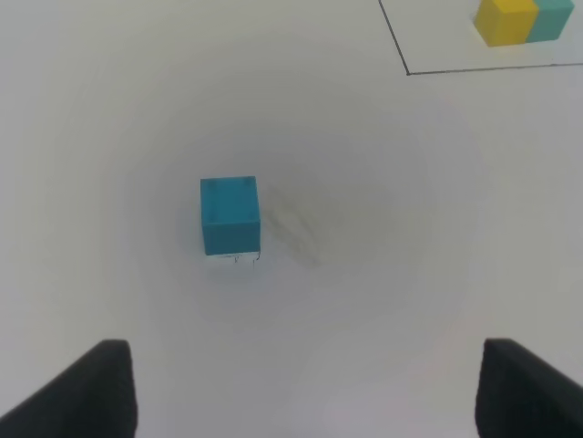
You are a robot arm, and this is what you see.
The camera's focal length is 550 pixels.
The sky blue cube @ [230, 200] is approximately 3.8 cm in width.
